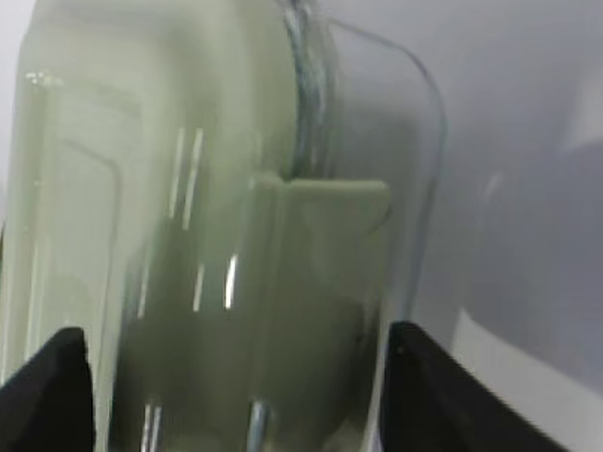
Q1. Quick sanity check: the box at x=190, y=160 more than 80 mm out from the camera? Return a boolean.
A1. True

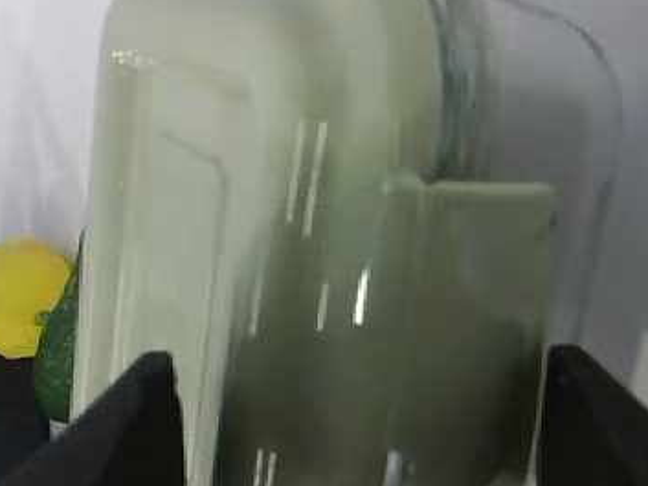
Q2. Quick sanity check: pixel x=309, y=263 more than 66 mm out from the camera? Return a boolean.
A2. True

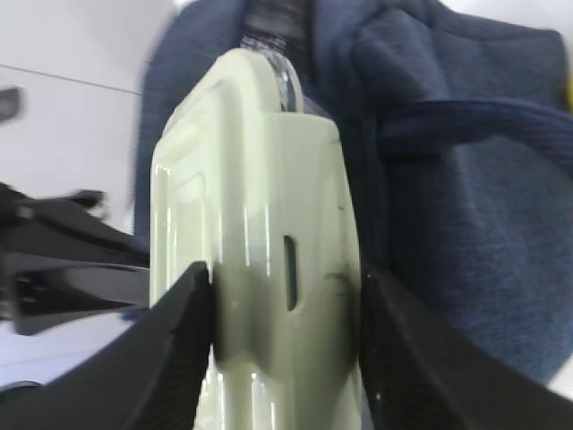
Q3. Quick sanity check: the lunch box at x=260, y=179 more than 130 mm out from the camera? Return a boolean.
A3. False

